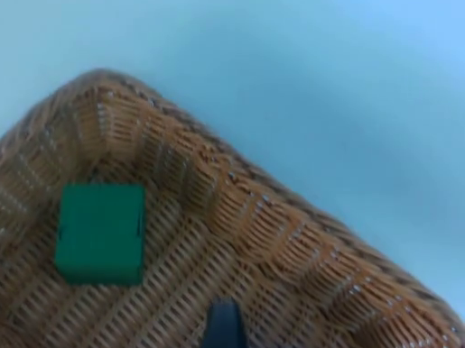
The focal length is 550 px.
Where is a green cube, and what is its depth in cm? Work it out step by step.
Pixel: (101, 226)
Endpoints: (98, 283), (101, 185)
Size in pixels = √((101 - 98)² + (283 - 185)²) = 98 px
Actual size ≈ 6.1 cm
Distance from the camera = focal length × actual size / size in pixels = 550 × 6.1 / 98 = 34.2 cm
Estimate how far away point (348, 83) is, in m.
0.449
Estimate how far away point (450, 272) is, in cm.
38.5
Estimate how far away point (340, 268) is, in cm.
32.7
